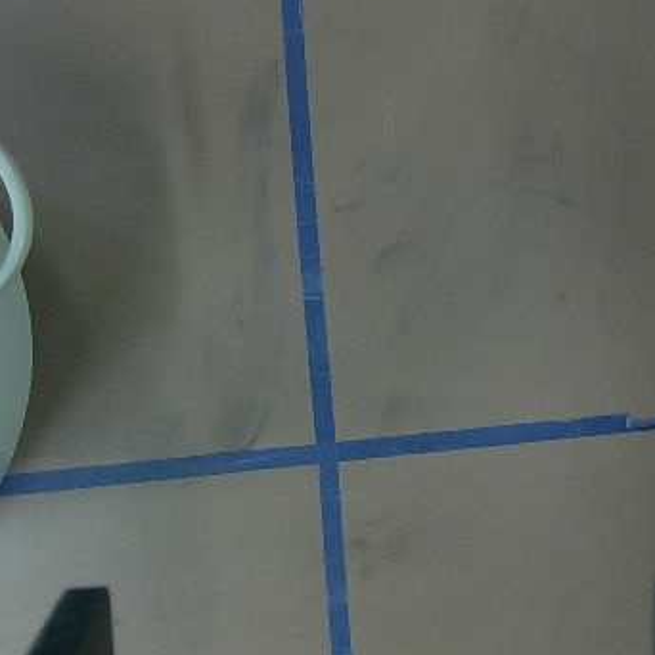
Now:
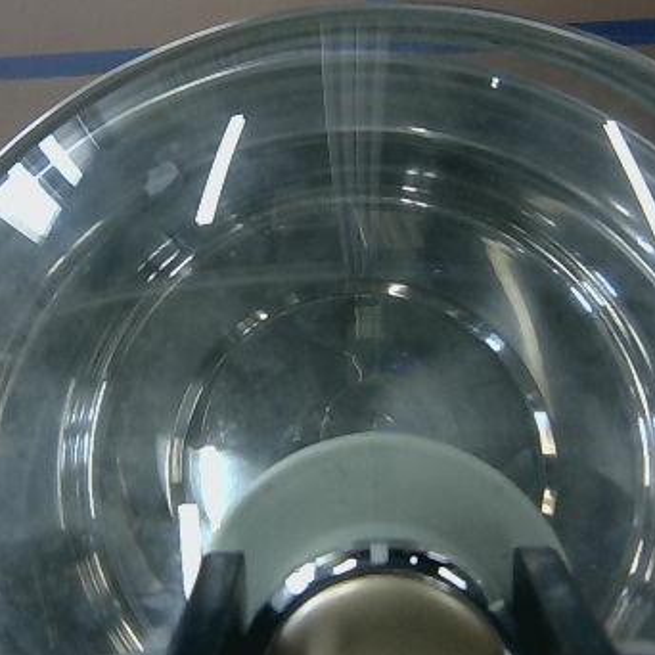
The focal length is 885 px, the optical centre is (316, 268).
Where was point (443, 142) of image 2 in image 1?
out of view
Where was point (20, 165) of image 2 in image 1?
out of view
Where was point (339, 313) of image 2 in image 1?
out of view
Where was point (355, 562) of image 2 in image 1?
out of view
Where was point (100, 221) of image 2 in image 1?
out of view
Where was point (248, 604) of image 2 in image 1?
out of view
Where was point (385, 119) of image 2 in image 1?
out of view
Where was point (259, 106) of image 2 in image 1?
out of view
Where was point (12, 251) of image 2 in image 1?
out of view
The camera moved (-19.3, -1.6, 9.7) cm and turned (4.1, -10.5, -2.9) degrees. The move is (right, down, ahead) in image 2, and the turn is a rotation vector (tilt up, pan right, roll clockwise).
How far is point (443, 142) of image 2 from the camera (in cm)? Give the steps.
Same point in image 1: out of view, so can't triangulate
Depth ≈ 21.9 cm
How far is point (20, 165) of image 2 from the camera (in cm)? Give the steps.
Same point in image 1: out of view, so can't triangulate
Depth ≈ 20.5 cm
